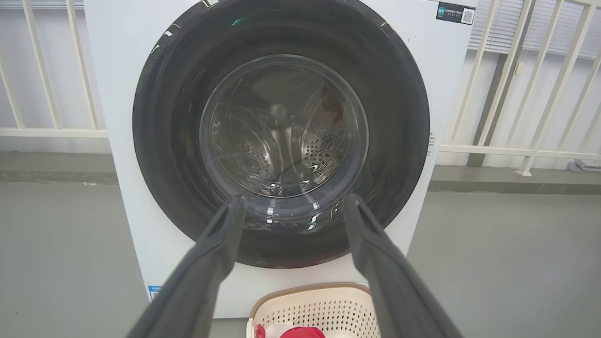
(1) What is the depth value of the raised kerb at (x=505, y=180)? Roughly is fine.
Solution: around 158 cm
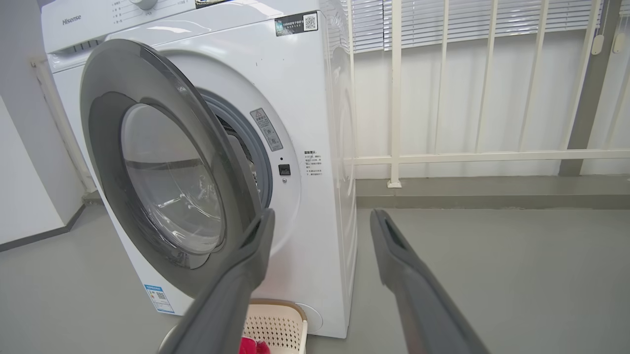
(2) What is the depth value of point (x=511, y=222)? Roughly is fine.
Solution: around 105 cm
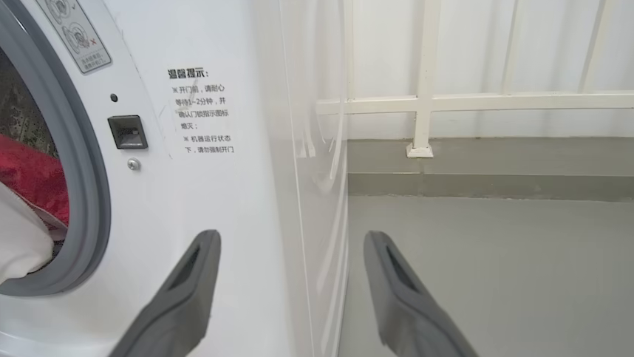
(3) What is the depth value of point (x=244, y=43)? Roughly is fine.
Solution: around 18 cm
